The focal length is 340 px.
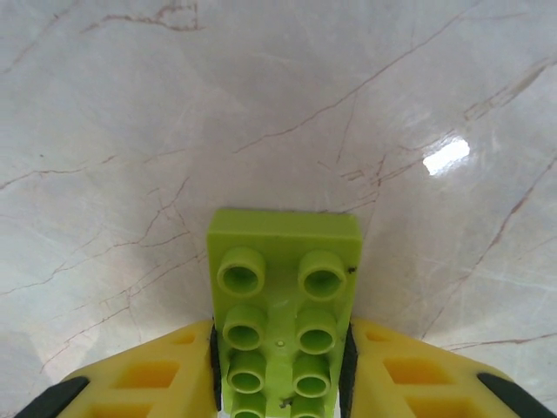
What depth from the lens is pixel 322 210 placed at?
76 mm

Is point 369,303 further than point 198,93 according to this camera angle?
Yes

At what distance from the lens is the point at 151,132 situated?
0.070 meters

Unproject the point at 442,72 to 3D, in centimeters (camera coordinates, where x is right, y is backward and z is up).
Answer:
(3.0, -6.0, 2.4)

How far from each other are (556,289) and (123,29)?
0.359 ft

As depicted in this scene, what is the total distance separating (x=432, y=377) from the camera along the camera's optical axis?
66 mm

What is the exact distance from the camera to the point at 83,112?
0.069 m

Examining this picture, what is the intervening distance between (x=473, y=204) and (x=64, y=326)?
0.115 meters

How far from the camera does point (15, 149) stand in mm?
74

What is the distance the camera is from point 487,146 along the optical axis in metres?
0.066

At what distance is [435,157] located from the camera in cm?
6.8

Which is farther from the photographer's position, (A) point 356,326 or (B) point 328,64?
(A) point 356,326

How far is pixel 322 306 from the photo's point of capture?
7.5 cm

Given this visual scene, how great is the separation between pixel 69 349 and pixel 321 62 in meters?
0.111

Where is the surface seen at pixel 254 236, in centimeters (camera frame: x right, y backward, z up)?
(-0.4, -6.9, -0.5)

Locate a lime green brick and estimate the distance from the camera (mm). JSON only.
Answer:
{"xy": [282, 305], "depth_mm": 77}

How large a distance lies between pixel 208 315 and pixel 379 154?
2.43 inches
